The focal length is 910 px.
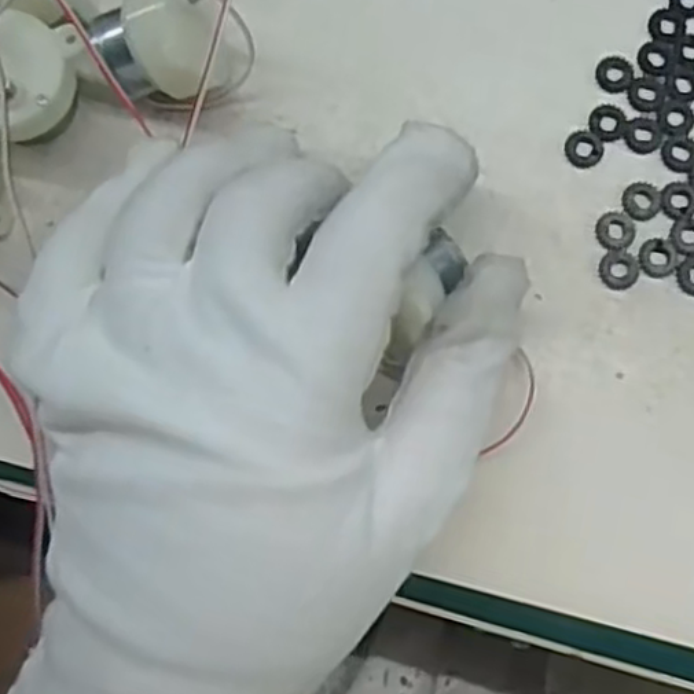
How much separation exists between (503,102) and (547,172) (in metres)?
0.024

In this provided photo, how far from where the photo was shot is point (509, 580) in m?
0.229

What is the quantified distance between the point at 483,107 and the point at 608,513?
0.375ft

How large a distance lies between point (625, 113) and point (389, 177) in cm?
8.2

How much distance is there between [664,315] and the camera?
0.775 feet

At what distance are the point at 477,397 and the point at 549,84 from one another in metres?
0.096

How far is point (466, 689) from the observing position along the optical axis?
14.50 inches

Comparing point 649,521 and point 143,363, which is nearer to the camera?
point 143,363

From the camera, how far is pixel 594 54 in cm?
24.5

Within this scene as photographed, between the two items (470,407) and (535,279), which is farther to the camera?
(535,279)

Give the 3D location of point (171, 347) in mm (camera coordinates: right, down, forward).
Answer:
(-38, -1, 200)

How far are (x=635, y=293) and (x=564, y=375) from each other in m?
0.030

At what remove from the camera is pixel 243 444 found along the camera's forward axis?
0.633 ft

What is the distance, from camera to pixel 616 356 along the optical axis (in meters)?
0.236

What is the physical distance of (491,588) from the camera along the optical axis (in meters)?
0.228

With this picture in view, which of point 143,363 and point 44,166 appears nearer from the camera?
point 143,363

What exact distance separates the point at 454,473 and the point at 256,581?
0.162ft

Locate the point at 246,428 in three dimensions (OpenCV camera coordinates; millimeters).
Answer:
(-20, 16, 193)

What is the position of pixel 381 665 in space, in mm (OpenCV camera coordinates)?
(15, 126, 377)

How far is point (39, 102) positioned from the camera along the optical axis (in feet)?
0.762

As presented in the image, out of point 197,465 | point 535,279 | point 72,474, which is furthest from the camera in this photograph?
point 535,279

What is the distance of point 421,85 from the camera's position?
0.818ft

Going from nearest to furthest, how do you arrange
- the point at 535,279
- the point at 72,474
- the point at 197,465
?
the point at 197,465, the point at 72,474, the point at 535,279
